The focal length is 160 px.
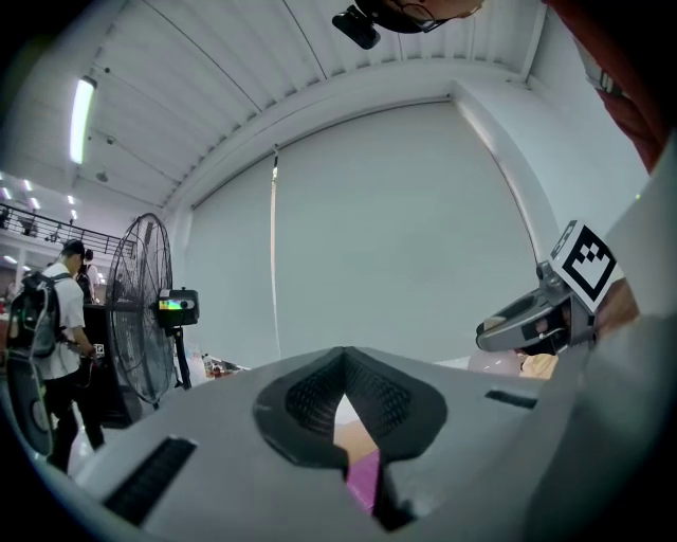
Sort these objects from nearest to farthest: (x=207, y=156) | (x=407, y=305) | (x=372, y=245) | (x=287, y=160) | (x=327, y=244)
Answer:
(x=407, y=305) < (x=372, y=245) < (x=327, y=244) < (x=287, y=160) < (x=207, y=156)

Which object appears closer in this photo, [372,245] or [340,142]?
[372,245]

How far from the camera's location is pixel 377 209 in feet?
3.122

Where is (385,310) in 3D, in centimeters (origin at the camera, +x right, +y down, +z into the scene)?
(26.7, 23.7, 85.3)

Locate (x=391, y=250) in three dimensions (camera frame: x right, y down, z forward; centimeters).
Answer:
(31.2, -10.4, 88.9)

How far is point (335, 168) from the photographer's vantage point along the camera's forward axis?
1.101 metres

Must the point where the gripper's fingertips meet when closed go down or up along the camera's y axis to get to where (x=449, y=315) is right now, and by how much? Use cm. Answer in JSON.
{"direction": "down", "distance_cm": 20.3}

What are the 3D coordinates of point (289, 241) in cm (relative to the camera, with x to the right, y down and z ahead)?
(-35.6, -19.5, 113.8)

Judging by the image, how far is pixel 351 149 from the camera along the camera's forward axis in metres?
1.085

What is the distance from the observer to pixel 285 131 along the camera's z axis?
125.3 cm

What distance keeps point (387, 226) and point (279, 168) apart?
1.161 metres

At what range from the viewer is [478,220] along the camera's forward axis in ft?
2.418

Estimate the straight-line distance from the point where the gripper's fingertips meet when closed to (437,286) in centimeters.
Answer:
85.6

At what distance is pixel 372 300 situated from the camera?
884mm

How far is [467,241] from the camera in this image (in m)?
0.751

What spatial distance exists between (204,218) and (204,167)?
0.659 meters

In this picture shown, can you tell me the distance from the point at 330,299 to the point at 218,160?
203.8cm

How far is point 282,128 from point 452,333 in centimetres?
213.5

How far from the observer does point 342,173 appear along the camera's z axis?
1076 mm

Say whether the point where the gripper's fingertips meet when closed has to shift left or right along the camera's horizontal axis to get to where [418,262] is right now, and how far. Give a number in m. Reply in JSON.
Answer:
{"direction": "right", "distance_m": 0.440}

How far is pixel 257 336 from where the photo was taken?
112.8 cm

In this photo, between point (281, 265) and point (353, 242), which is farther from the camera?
point (281, 265)

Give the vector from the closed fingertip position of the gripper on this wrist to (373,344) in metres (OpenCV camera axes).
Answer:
(0.197, 0.380, 0.732)

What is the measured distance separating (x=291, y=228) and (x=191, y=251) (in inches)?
67.53

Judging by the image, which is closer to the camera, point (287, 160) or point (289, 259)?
point (289, 259)

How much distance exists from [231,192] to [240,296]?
1240 mm

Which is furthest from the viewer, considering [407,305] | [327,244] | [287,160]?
[287,160]
